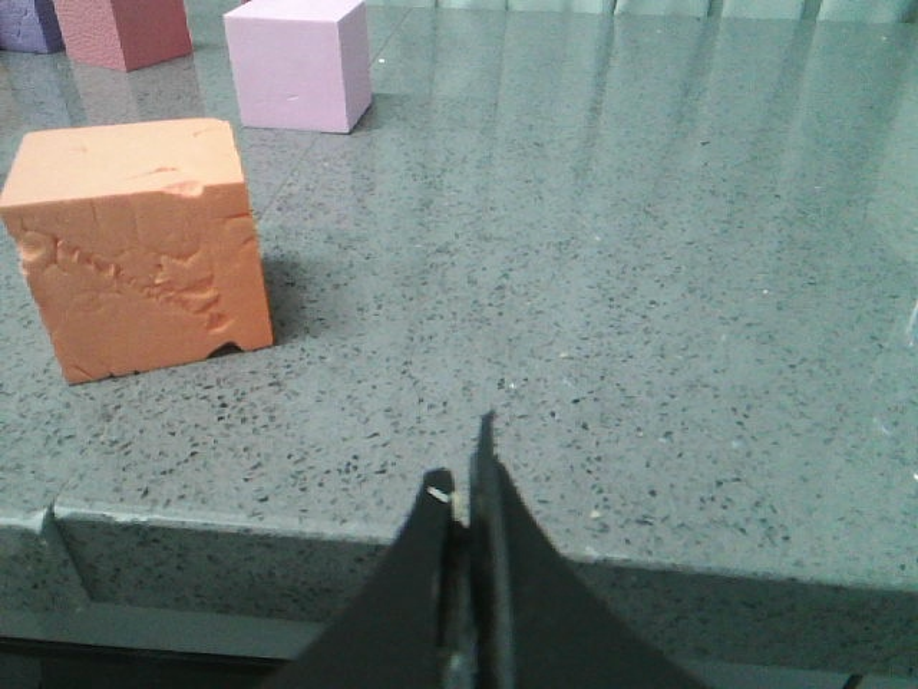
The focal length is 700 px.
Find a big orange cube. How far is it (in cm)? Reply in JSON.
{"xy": [138, 244], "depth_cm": 20.3}
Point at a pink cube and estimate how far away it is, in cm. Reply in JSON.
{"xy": [297, 65], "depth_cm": 38.4}
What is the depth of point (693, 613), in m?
0.175
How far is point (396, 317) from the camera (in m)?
0.253
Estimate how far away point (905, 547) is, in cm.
17.5
